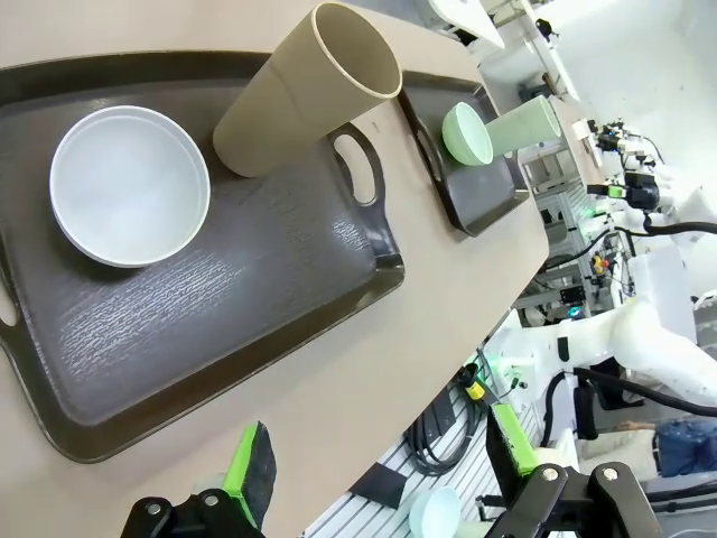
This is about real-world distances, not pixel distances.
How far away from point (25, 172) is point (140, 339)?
0.504 ft

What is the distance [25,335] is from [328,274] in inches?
12.60

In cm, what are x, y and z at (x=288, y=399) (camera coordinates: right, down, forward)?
(-6.3, 11.9, 38.2)

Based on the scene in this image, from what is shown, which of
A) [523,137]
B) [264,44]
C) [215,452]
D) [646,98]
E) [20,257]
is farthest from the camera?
[646,98]

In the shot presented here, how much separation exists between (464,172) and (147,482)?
0.688 meters

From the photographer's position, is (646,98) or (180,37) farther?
(646,98)

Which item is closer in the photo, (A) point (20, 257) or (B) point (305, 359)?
(A) point (20, 257)

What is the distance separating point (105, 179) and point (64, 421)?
175mm

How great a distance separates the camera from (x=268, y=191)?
40.8cm

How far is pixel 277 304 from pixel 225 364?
0.276 feet

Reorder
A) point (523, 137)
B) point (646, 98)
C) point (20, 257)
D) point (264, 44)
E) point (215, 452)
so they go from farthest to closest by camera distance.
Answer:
point (646, 98) > point (523, 137) > point (264, 44) > point (215, 452) > point (20, 257)

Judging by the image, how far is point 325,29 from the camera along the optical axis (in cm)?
29.7

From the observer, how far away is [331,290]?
0.454 meters

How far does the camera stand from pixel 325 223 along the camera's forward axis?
18.53 inches

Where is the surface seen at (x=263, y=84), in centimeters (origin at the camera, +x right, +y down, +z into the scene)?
(-7.1, -15.4, 29.4)

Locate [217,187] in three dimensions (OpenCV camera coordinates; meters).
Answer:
(-0.125, -0.083, 0.356)

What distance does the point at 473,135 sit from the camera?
0.692 m

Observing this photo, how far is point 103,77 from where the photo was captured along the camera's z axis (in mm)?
268

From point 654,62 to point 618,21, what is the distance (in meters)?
0.502

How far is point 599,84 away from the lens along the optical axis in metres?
3.049

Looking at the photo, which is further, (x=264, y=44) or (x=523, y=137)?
(x=523, y=137)

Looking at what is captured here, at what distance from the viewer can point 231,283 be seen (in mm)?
351

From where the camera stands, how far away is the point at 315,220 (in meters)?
0.460
